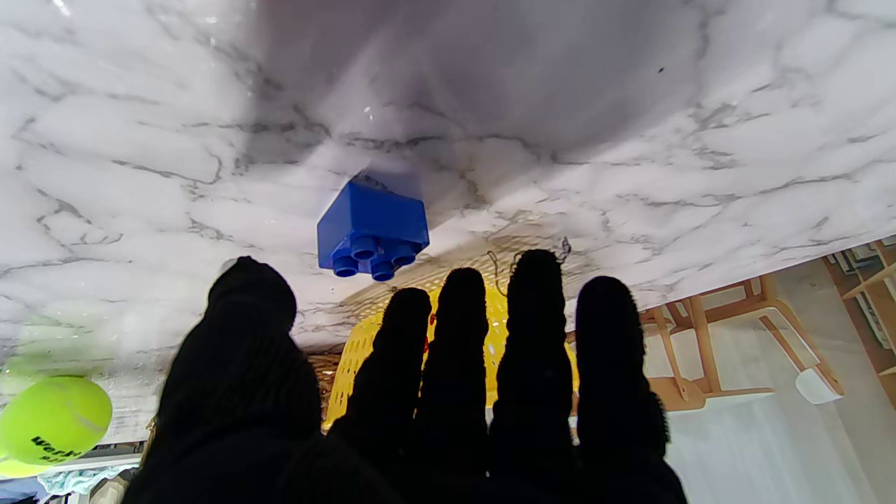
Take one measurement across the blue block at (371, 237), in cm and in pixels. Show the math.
Physical size ≈ 3.2 cm
Edges: (362, 272), (384, 191)
Size in pixels = √((384 − 362)² + (272 − 191)²) = 84 px
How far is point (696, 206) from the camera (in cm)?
19.1
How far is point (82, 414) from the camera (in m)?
0.279
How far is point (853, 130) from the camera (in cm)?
15.0
